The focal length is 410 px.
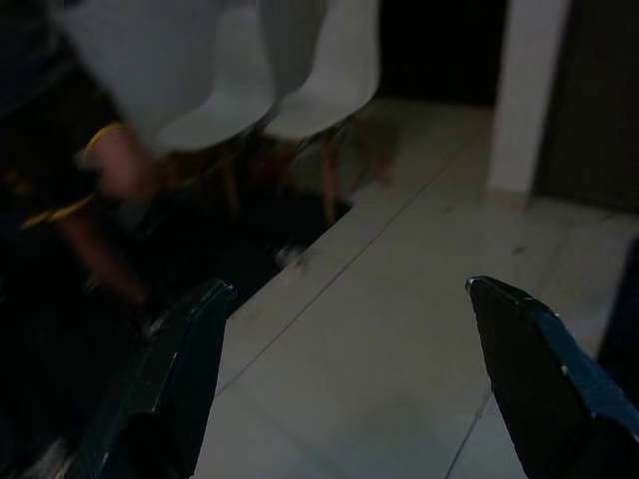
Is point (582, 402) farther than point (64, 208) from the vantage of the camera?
No

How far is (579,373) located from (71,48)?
3.500ft

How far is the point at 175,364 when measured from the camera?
0.241ft

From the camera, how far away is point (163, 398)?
6.8 centimetres

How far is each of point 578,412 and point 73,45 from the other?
1.074 meters

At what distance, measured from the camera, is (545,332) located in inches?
3.09

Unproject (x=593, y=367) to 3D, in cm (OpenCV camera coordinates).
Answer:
(4.9, 2.3, 7.2)

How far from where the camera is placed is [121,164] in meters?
0.876

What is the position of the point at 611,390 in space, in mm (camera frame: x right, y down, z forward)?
(49, 26, 68)

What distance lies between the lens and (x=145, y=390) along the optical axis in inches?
2.68

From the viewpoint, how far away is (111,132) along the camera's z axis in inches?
34.41

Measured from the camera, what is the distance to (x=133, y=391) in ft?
0.224

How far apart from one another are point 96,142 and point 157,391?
37.64 inches

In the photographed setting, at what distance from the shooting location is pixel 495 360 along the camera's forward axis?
0.095 m

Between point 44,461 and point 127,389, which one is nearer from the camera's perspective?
point 127,389

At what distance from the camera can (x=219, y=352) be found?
0.323 ft

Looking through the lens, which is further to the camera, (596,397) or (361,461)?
(361,461)

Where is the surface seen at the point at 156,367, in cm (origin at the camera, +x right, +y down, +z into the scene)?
(-3.0, 2.3, 7.2)

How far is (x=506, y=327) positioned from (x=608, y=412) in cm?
2.8

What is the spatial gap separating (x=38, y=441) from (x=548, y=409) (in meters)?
1.220
